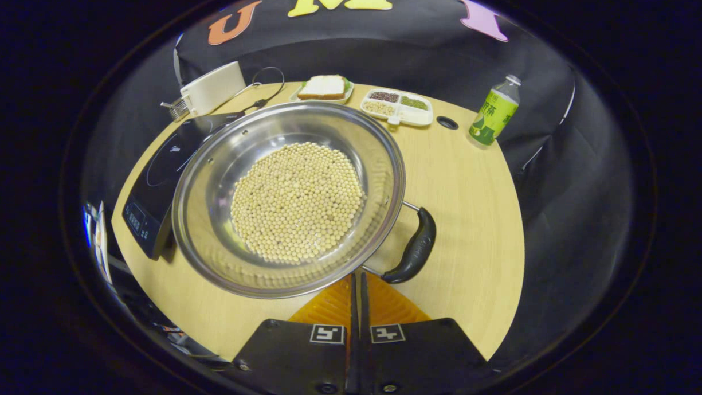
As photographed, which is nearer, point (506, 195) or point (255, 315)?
point (255, 315)

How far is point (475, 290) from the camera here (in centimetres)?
16.7

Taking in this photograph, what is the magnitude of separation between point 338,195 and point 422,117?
28.9cm

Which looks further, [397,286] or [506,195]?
[506,195]

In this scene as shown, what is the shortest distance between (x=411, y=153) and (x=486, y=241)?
202 millimetres

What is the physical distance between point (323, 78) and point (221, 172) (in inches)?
15.88

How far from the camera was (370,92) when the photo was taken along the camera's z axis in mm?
401

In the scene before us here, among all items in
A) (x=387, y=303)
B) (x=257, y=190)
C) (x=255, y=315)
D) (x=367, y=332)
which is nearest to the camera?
(x=367, y=332)

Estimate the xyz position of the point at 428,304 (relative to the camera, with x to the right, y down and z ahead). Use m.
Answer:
(0.089, 0.138, 0.165)

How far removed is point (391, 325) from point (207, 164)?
0.279m

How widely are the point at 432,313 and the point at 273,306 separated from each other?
18.5 centimetres

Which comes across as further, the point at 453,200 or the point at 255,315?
the point at 453,200

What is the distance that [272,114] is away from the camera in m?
0.217

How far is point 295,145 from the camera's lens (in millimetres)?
243

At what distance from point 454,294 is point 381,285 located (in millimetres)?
130

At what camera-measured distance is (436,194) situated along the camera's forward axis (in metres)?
0.249

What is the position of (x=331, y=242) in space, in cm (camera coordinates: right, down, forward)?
(-2.0, 5.3, 18.6)

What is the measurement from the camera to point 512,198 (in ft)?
0.796

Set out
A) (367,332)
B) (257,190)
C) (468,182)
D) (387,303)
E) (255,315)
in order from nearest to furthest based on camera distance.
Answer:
(367,332) → (387,303) → (255,315) → (257,190) → (468,182)

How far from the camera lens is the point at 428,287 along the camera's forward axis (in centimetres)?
17.7

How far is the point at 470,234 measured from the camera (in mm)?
212

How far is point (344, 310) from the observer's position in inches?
3.43

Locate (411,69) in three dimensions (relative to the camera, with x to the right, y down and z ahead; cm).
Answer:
(19.8, -48.9, 45.0)
